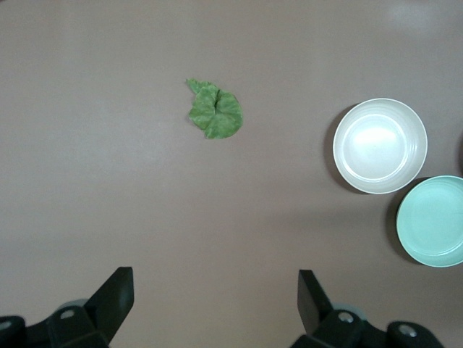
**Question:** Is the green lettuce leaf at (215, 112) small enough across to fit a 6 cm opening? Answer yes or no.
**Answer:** No.

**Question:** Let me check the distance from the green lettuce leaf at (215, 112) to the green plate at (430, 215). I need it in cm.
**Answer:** 51.7 cm.

